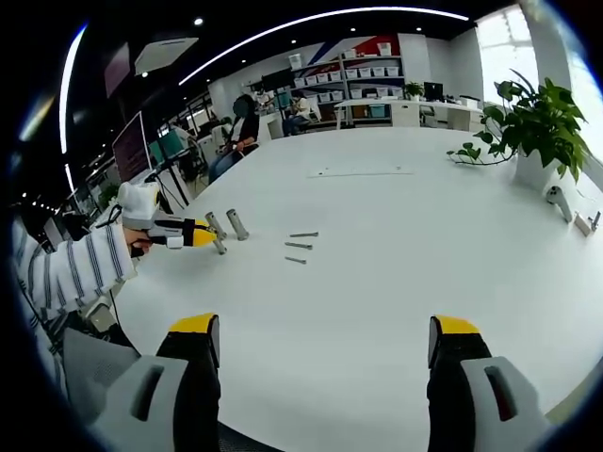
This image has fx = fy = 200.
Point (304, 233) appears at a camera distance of 364 mm.
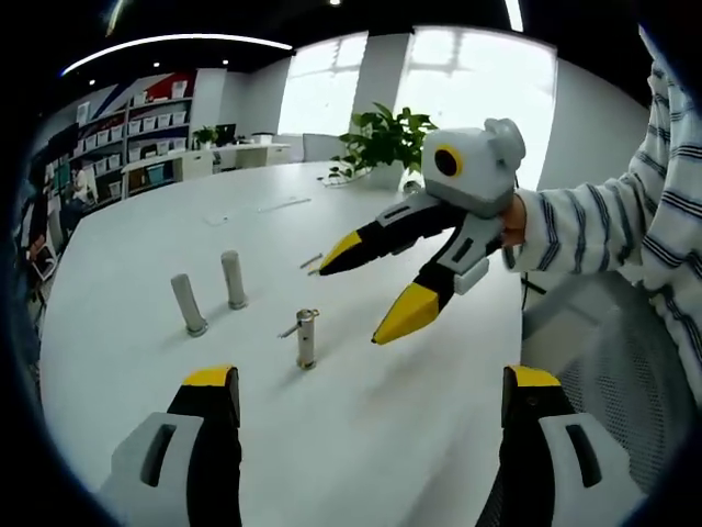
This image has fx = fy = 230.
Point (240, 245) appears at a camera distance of 354 mm.
